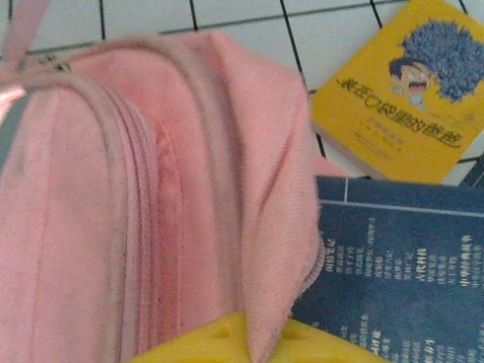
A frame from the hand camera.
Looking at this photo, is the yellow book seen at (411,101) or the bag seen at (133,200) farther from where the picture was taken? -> the yellow book
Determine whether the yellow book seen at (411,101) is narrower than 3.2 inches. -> no
